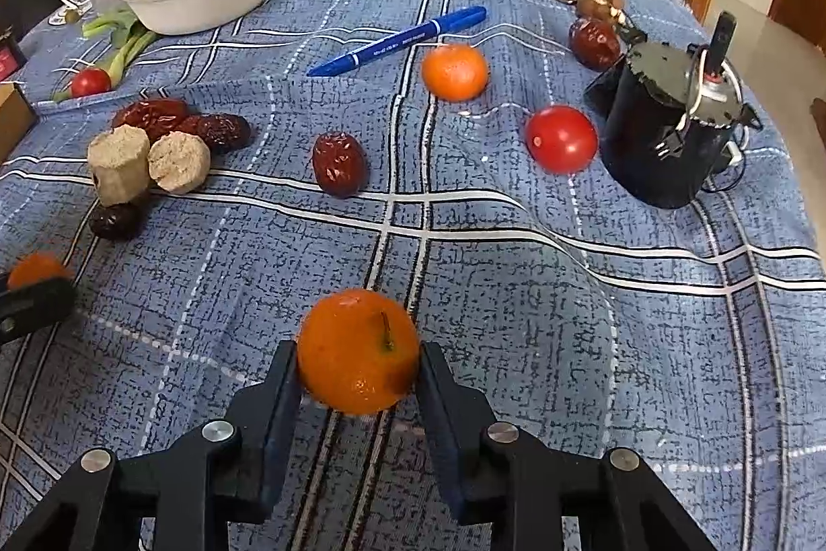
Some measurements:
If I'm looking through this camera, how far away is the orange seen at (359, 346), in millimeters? 103 mm
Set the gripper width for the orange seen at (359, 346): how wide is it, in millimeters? 33 mm
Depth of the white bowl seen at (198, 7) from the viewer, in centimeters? 25.2 cm
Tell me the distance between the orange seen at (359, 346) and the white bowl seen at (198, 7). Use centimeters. 27.6 cm
